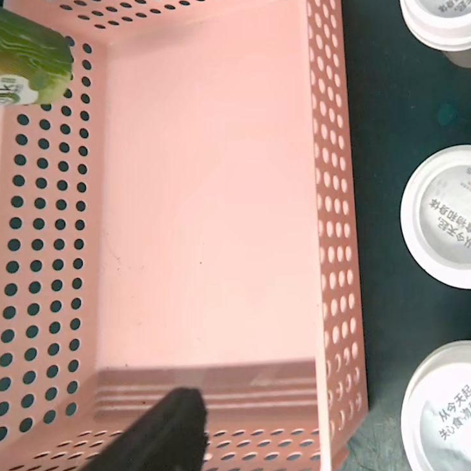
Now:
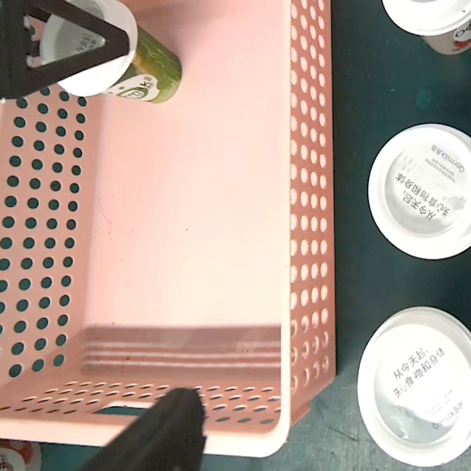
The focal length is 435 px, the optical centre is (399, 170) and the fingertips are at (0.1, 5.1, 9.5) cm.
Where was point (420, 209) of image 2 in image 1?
[457, 236]
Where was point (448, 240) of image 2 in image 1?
out of view
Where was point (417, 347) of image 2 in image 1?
[463, 385]
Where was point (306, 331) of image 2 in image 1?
[339, 370]
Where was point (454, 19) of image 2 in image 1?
out of view
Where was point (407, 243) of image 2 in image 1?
[446, 274]
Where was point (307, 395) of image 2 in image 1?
[343, 439]
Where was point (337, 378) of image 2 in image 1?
[370, 415]
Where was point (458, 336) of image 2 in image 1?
out of view
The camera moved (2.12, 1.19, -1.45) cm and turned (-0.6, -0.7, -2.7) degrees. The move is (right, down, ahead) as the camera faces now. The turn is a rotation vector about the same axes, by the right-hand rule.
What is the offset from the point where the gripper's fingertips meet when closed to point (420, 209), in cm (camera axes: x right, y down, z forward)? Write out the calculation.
In image 1: (457, 236)
Lens distortion: small
With the camera's turn undone = (457, 236) rotated by (0.6, 0.7, 2.7) degrees = (459, 234)
Shift in x = 459 - 420 = 39 px
Pixels from centre = 459 - 399 = 60 px
Depth = (focal length * move right - pixels from centre * move ahead) / shift = (435 * 2.12 - 60 * (-1.45)) / 39 = (922.2 - (-87)) / 39 = 1009.2 / 39 = 25.9 cm
Right of the camera = (x - centre x) * depth / focal length = (420 - 399) * 25.9 / 435 = 1.3 cm
Down from the camera = (y - centre y) * depth / focal length = (209 - 170) * 25.9 / 435 = 2.3 cm
Offset = (right, down, depth) - fingertips = (1.3, 2.3, 25.9) - (0.1, 5.1, 9.5) = (1.2, -2.8, 16.4) cm
Would closing now pinch that exact spot? no
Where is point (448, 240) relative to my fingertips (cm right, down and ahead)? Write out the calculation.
In image 1: out of view, so can't triangulate
Estimated depth: about 24.2 cm
Right of the camera: about 2.7 cm
Down from the camera: about 3.6 cm
Offset = (right, down, depth) - fingertips = (2.7, 3.6, 24.2) - (0.1, 5.1, 9.5) = (2.6, -1.5, 14.7) cm
Would closing now pinch that exact spot? no
